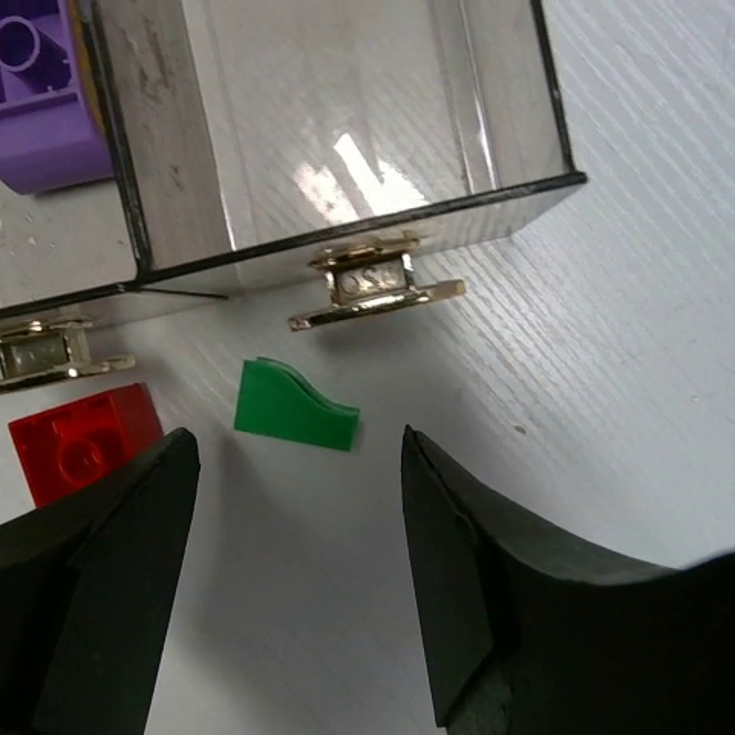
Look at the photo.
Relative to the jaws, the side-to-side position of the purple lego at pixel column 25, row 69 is sixty-nine millimetres to the left.
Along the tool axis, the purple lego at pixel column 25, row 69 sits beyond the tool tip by seventy-one millimetres.
